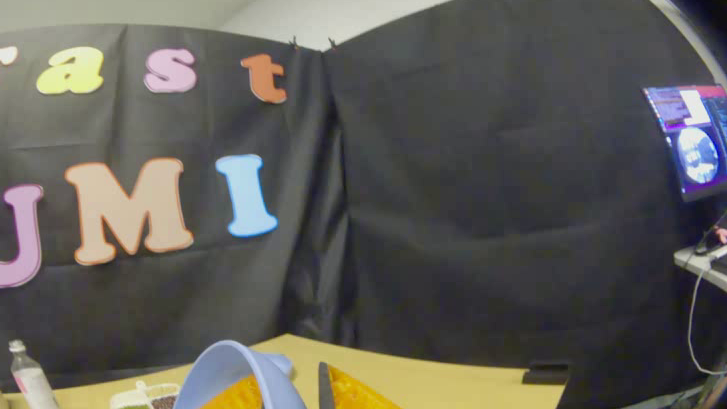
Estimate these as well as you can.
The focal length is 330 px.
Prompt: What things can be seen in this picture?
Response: There is a dark curtain with colourful letters, a table, a light blue cup-like object, a bottle, orange gripper fingers, a lit screen and part of a white desk with a cable.

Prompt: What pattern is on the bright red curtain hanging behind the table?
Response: The curtain is black rather than red, and it looks plain apart from the letters on it.

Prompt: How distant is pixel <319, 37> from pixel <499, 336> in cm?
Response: 168.3 cm.

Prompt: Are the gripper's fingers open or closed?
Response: Partly open

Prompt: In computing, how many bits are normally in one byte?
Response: Eight bits

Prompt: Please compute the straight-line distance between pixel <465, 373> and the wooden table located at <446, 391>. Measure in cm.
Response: 6.8 cm.

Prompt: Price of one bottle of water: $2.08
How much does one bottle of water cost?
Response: One bottle of water costs $2.08.

